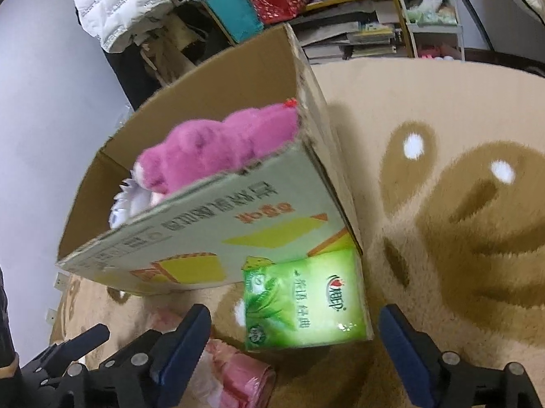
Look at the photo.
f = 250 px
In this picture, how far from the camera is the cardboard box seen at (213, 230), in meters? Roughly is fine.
0.11 meters
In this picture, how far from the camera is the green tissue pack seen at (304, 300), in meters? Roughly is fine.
0.14 meters
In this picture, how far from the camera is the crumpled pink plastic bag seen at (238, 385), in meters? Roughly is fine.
0.14 meters
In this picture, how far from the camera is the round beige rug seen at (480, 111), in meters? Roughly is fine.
0.17 meters
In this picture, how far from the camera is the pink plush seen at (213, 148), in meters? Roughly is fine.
0.12 meters
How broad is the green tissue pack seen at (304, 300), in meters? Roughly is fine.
0.05 meters
